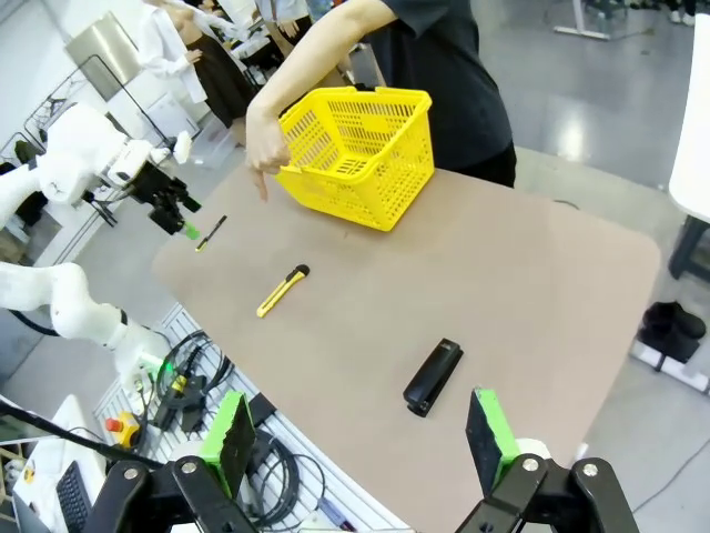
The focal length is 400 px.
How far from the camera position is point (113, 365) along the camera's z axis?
242.6 centimetres

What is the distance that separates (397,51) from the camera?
32.78 inches

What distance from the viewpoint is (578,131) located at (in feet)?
6.572

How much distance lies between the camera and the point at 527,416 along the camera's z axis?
507 mm

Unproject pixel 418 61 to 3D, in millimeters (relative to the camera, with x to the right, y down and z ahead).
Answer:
(146, -496, 818)

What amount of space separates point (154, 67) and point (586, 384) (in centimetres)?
256.3

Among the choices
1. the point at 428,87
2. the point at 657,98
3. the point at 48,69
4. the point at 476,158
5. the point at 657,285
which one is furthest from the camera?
the point at 48,69

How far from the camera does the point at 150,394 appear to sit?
98.3 centimetres

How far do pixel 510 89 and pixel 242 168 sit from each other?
2112 millimetres

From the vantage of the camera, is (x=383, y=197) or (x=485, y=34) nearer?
(x=383, y=197)

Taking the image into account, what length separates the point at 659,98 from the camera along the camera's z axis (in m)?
1.880

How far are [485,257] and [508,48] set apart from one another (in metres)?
2.968

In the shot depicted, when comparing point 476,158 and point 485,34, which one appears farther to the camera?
point 485,34

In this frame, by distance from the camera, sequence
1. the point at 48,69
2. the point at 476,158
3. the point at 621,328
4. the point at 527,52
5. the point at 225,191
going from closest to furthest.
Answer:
the point at 621,328 → the point at 476,158 → the point at 225,191 → the point at 527,52 → the point at 48,69

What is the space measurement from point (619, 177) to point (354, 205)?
5.697 ft

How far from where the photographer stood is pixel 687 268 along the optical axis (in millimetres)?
1234

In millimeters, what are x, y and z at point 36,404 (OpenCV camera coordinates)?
(-2856, 1126, 2654)

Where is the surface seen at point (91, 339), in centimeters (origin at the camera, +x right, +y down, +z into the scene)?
(-66.9, 15.3, 86.1)

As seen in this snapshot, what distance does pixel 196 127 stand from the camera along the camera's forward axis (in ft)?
14.186

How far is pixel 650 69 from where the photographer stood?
2035 mm

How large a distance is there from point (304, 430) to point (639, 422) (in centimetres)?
121.0

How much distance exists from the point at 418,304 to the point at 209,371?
612 mm

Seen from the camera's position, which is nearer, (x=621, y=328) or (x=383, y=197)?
(x=621, y=328)
